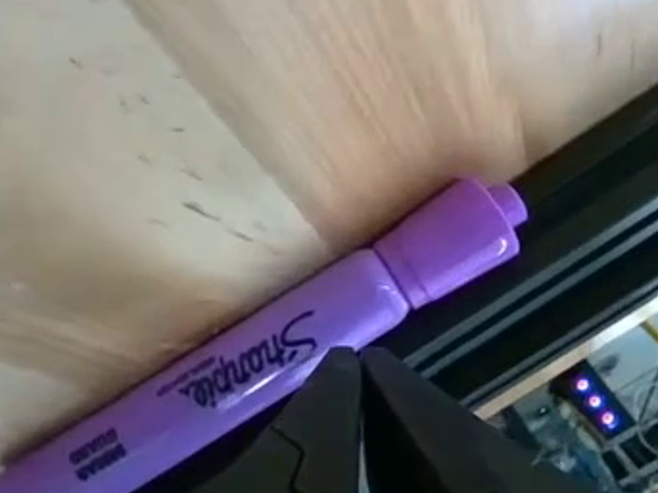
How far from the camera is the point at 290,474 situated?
63 mm

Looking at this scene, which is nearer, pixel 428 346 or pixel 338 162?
pixel 338 162

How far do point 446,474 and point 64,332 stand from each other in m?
0.064

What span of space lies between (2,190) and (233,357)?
5.3cm

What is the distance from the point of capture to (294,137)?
90mm

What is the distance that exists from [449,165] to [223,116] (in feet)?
0.151

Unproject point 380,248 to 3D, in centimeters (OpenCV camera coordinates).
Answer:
(0.9, 0.0, 11.5)

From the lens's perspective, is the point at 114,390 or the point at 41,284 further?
the point at 114,390

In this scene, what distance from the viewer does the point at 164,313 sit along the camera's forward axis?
0.349 feet

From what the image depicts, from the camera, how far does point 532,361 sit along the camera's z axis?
15.2cm

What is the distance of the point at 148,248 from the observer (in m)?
0.093

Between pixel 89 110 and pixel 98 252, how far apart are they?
0.94 inches

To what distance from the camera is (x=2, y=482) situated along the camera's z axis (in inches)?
4.66

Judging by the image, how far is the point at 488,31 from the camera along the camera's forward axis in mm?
92

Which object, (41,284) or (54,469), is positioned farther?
(54,469)

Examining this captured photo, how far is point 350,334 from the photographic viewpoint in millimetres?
114

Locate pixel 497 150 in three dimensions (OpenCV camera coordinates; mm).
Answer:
(30, -17, 115)

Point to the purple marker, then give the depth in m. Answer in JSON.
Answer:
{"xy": [279, 365], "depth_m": 0.114}
